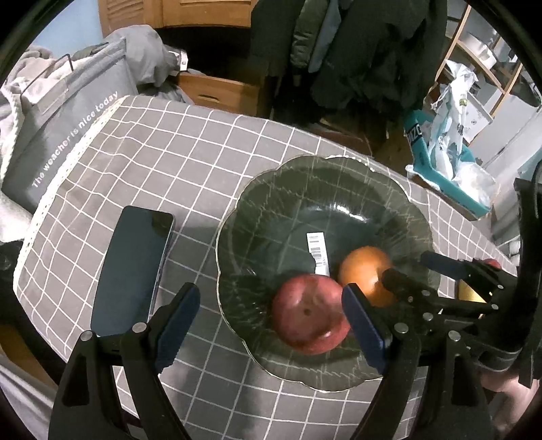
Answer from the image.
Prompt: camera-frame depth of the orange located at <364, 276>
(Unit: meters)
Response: 0.162 meters

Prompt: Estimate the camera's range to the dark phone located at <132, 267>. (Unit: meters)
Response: 0.187 meters

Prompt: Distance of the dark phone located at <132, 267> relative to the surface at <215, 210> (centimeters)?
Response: 11.8 centimeters

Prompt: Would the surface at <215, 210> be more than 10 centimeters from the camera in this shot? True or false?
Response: true

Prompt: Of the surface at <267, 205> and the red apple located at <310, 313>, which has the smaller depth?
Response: the red apple located at <310, 313>

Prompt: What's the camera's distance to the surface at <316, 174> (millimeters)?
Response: 236 millimeters

